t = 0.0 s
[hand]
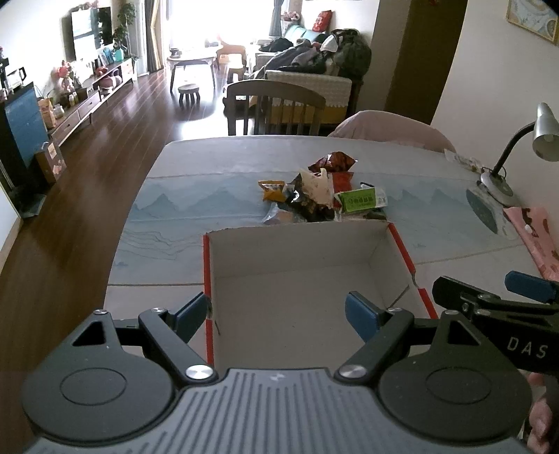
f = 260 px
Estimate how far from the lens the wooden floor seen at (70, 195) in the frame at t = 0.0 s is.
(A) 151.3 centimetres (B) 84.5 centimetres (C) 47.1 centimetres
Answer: A
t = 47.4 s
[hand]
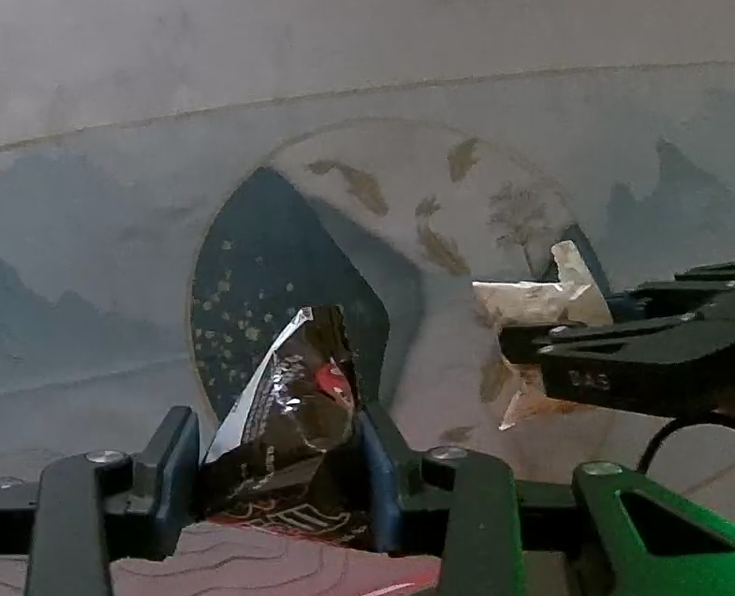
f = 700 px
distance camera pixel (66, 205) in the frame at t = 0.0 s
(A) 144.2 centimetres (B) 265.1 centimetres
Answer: A
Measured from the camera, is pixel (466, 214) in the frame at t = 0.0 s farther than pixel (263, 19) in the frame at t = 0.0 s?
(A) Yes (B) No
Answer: B
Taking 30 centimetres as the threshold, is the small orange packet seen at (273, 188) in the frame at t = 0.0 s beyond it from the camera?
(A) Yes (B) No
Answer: A
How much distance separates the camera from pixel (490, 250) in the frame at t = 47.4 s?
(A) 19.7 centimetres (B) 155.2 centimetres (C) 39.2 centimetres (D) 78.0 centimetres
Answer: C
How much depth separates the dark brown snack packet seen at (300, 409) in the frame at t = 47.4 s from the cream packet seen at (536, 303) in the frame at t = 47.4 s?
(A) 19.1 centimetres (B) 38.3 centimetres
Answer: A
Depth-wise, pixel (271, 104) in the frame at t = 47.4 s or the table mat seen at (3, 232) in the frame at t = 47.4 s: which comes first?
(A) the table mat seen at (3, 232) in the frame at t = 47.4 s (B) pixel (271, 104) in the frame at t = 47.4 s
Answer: A
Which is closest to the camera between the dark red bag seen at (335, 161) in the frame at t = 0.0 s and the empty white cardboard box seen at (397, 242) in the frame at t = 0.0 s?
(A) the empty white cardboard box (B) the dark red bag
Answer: A
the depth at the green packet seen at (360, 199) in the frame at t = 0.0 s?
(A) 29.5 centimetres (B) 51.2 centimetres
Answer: B
